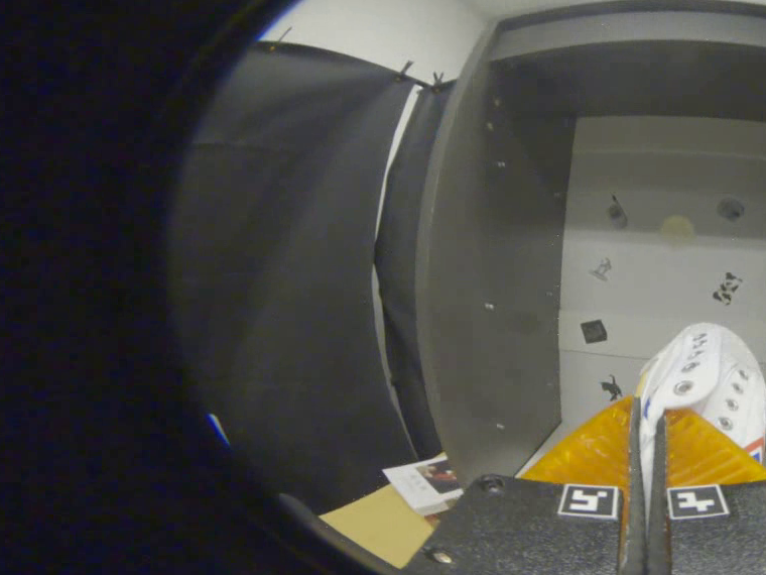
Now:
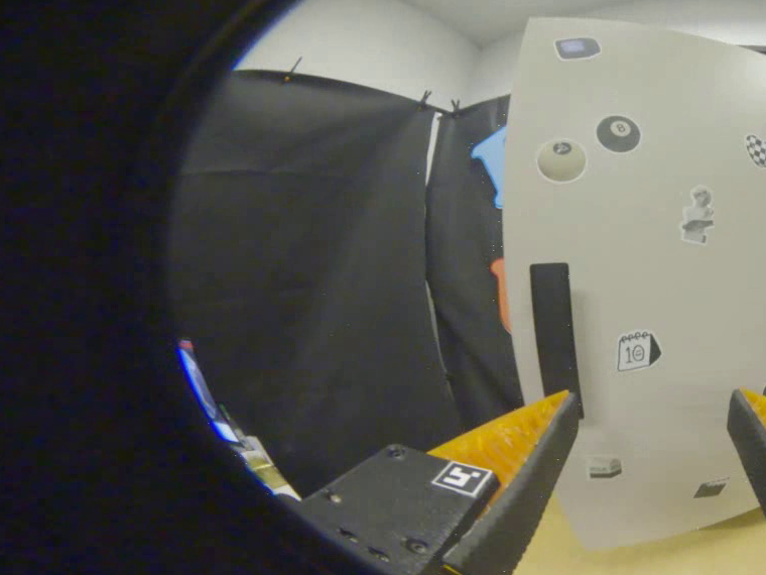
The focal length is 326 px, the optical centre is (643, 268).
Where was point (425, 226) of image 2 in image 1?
[383, 208]
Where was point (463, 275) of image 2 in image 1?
[406, 267]
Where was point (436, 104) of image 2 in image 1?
[417, 76]
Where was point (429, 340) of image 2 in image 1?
[373, 339]
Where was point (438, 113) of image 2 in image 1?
[418, 86]
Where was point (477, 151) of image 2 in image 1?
hidden
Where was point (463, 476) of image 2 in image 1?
on the gripper
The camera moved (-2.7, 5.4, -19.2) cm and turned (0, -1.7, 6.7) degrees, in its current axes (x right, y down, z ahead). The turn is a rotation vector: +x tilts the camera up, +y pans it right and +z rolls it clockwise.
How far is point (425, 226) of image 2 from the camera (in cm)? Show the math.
Same point in image 1: (383, 208)
Lens distortion: too large to triangulate
Estimated depth: about 95.6 cm
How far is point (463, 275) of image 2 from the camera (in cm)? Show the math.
Same point in image 1: (406, 267)
Lens distortion: too large to triangulate
Estimated depth: about 95.6 cm
